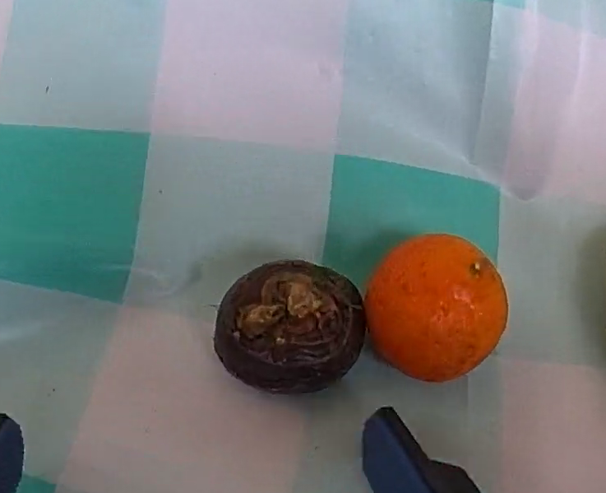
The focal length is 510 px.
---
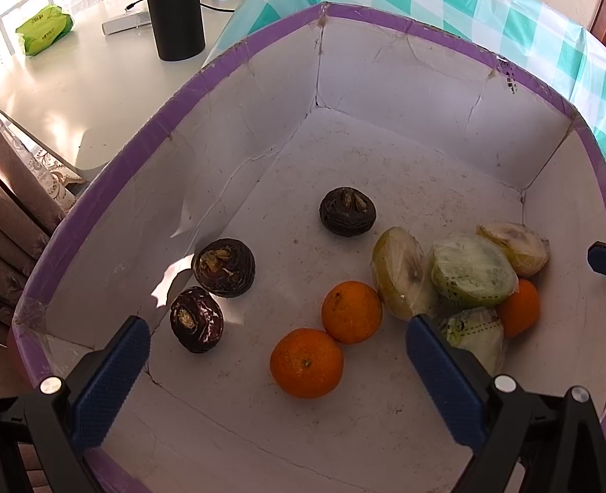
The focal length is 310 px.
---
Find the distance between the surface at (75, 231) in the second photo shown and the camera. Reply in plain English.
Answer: Approximately 10.1 centimeters.
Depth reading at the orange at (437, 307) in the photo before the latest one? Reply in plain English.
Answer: 11.7 centimeters from the camera.
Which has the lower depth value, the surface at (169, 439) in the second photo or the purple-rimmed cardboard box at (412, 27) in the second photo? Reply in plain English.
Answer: the surface at (169, 439) in the second photo
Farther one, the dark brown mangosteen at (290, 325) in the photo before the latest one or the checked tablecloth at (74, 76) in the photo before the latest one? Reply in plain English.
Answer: My answer is the checked tablecloth.
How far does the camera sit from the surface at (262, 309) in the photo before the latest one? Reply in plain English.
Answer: Looks like 12.1 centimeters.
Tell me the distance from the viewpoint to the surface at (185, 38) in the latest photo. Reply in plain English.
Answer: 30.1 centimeters, roughly.
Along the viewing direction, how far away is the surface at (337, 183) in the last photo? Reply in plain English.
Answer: 25.6 centimeters or so.
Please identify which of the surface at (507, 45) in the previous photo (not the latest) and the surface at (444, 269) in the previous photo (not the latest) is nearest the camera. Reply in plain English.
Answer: Should be the surface at (444, 269) in the previous photo (not the latest).
